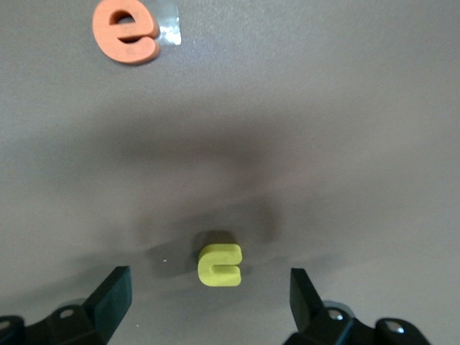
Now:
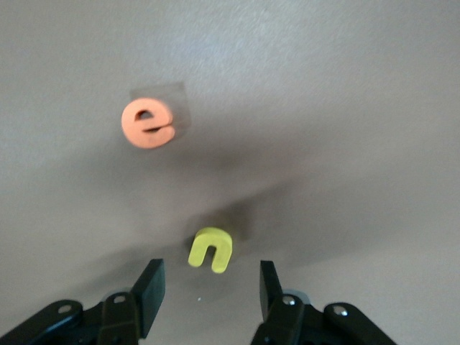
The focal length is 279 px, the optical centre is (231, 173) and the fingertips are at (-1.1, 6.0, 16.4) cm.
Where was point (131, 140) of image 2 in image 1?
[105, 49]
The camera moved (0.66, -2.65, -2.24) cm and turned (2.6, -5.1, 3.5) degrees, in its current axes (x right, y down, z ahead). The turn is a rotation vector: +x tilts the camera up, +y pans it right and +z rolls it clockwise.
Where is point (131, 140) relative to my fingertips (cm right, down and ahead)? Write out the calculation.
In image 1: (105, 49)
Lens distortion: small
Without the rotation = (105, 49) rotated by (-2.6, 5.1, -3.5) degrees = (129, 75)
Shift in y = 75 - 140 = -65 px
Pixels from centre = 75 - 173 = -98 px
Depth = (focal length * move down - pixels from centre * move ahead) / shift = (279 * (-2.65) - (-98) * (-2.24)) / (-65) = (-739.35 - 219.52) / (-65) = -958.87 / (-65) = 14.8 cm
Right of the camera = (x - centre x) * depth / focal length = (131 - 231) * 14.8 / 279 = -5.3 cm
Down from the camera = (y - centre y) * depth / focal length = (140 - 173) * 14.8 / 279 = -1.8 cm
Offset = (right, down, depth) - fingertips = (-5.3, -1.8, 14.8) - (-1.1, 6.0, 16.4) = (-4.2, -7.8, -1.6) cm
Between the fingers? no
